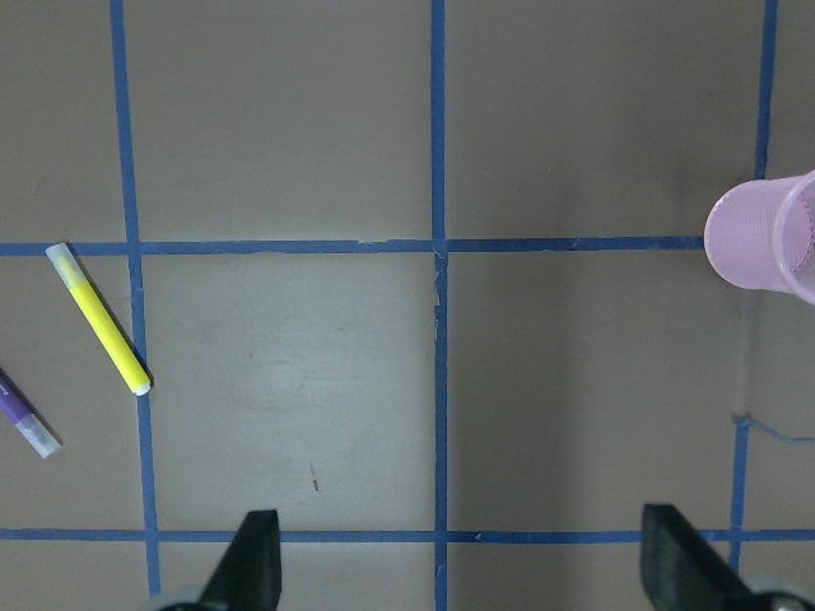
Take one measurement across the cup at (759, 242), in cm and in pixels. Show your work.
True size ≈ 7.3 cm
Endpoints: (759, 181), (759, 288)
Size in the image = 288 − 181 = 107 px
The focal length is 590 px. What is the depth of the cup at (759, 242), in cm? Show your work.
Distance from the camera = focal length × true size ÷ size in the image = 590 × 7.3 ÷ 107 = 40.3 cm
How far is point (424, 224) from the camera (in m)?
0.456
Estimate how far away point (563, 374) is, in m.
0.469
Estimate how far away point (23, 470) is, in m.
0.487
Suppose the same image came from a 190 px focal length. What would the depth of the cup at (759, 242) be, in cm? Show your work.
Distance from the camera = focal length × true size ÷ size in the image = 190 × 7.3 ÷ 107 = 13.0 cm
